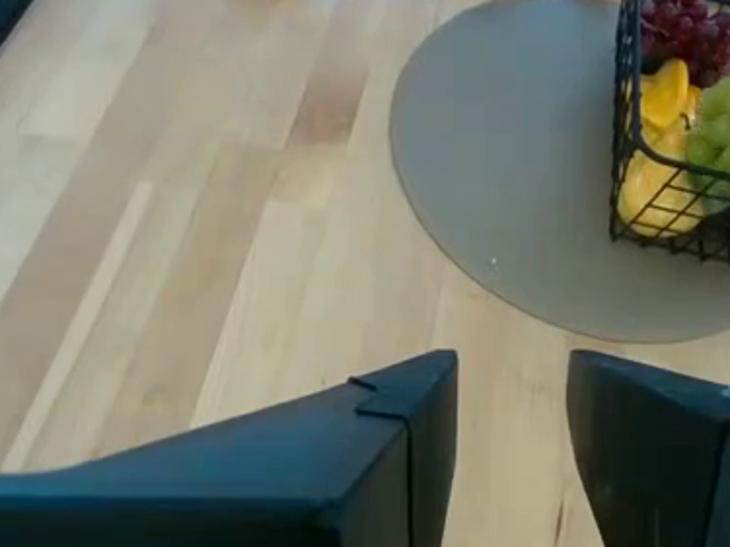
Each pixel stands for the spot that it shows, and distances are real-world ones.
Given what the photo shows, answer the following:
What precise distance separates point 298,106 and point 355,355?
0.764ft

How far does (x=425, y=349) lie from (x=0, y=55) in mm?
428

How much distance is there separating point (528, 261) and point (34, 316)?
345mm

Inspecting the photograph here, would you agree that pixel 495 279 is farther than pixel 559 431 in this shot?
Yes

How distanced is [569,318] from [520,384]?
0.067 meters

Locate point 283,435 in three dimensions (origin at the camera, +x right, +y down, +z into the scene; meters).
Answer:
(-0.007, 0.014, 0.058)

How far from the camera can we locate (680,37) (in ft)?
1.639

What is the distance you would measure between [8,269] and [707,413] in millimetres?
489

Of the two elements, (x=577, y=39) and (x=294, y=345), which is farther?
(x=577, y=39)

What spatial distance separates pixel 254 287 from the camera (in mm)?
464

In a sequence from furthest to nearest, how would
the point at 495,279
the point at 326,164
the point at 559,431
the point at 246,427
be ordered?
the point at 326,164 > the point at 495,279 > the point at 559,431 > the point at 246,427

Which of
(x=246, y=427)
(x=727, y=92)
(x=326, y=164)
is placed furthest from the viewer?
(x=326, y=164)

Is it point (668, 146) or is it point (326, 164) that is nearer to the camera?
point (668, 146)

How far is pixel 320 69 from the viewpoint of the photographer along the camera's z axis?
22.62 inches

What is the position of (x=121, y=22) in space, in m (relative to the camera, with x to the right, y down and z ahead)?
(-0.211, -0.222, 0.589)

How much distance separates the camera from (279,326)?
0.450 m

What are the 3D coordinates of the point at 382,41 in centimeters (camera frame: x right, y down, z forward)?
(1.8, -21.8, 59.6)

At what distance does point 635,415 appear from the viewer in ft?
0.249

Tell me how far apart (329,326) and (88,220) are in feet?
0.630

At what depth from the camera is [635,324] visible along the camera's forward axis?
45.5cm

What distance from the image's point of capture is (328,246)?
483mm

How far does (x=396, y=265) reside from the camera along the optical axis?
477 mm

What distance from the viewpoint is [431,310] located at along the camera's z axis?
1.506 ft
